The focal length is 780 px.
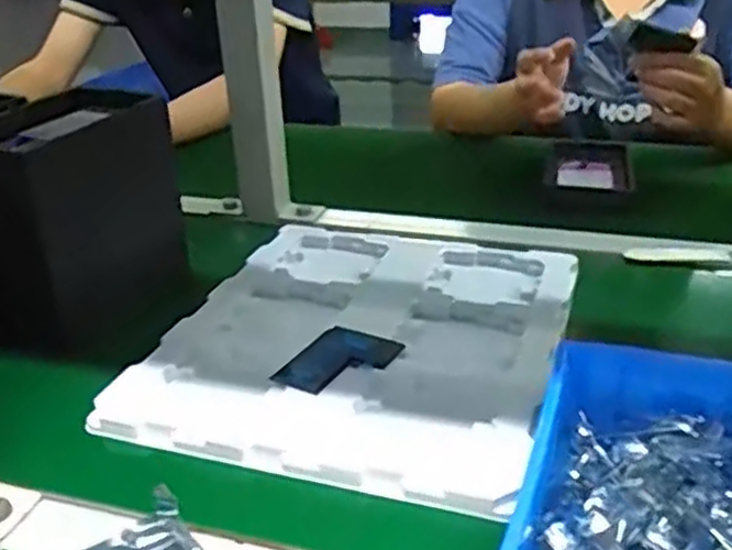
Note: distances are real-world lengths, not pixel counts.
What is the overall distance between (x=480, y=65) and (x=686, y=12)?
0.28m

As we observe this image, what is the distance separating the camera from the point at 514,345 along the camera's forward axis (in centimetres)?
55.9

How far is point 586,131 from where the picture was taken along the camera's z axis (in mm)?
1096

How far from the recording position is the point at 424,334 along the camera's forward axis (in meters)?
0.59

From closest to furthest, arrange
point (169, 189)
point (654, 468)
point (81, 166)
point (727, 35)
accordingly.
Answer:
point (654, 468) → point (81, 166) → point (169, 189) → point (727, 35)

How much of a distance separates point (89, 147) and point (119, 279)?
0.17 metres

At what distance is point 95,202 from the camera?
642mm

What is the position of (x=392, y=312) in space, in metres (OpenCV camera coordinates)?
(0.021, 0.030, 0.613)

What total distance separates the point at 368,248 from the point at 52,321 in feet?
0.97

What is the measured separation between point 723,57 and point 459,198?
1.311ft

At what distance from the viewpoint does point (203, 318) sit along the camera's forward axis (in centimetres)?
61.1

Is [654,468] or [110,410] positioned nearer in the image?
[654,468]

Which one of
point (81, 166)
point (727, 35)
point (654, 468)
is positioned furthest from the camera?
point (727, 35)

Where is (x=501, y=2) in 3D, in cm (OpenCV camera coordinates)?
(19.2, -38.5, 110.5)

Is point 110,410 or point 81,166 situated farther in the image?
point 81,166

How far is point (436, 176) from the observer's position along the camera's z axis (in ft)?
3.54

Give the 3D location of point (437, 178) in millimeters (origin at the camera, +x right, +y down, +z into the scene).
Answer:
(99, -132, 1076)

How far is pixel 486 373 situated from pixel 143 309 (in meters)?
0.38

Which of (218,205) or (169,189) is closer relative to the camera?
(169,189)

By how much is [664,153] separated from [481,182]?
0.23m

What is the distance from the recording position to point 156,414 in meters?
0.51

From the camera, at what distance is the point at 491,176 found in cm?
105.1

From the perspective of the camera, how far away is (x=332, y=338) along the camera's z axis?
0.57 meters
